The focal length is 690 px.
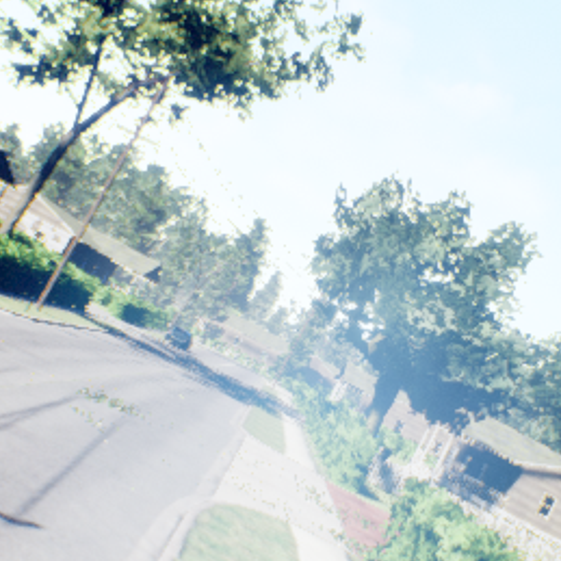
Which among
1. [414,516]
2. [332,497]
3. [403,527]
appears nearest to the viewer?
[414,516]

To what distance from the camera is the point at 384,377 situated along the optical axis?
32971 mm

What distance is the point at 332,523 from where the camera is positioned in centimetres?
1691

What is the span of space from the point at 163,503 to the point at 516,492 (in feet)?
132

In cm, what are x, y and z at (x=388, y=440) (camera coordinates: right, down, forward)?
(1095, 1613, 6703)

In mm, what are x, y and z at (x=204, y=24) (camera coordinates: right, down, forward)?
(-3584, -12696, 36812)

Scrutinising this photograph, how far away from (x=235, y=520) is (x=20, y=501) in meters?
4.51

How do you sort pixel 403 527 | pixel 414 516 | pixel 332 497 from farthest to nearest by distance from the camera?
pixel 332 497, pixel 403 527, pixel 414 516

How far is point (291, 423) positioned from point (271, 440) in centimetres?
1382

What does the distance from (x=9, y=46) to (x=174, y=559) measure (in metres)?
32.5

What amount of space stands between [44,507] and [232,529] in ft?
12.2

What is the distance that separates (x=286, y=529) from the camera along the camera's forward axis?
530 inches

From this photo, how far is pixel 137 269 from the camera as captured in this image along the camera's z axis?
79.6 m

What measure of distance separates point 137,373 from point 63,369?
25.5 feet

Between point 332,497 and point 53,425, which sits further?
point 332,497

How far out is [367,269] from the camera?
105 ft

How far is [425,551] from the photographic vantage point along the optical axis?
35.2ft

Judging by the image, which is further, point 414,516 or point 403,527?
point 403,527

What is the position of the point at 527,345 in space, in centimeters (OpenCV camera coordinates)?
(1074, 288, 2884)

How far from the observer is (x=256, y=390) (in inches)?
2239

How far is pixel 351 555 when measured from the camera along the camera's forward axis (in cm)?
1404

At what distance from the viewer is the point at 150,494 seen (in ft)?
38.4
